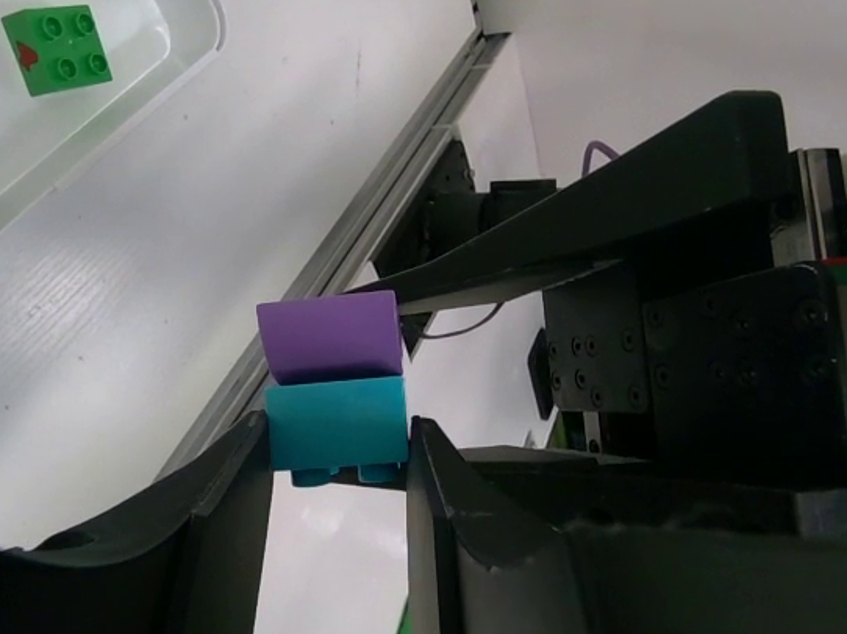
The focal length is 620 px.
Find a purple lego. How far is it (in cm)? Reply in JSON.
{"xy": [330, 336], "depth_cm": 14.3}
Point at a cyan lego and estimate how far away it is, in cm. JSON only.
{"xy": [335, 423], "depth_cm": 13.9}
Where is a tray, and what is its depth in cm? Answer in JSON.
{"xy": [192, 13], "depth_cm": 31.0}
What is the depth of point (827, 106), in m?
0.614
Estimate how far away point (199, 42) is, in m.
0.312
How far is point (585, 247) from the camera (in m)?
0.138
